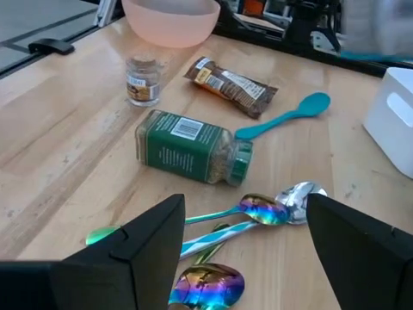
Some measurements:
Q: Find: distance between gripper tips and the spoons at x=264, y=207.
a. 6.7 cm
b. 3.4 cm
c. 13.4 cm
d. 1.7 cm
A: c
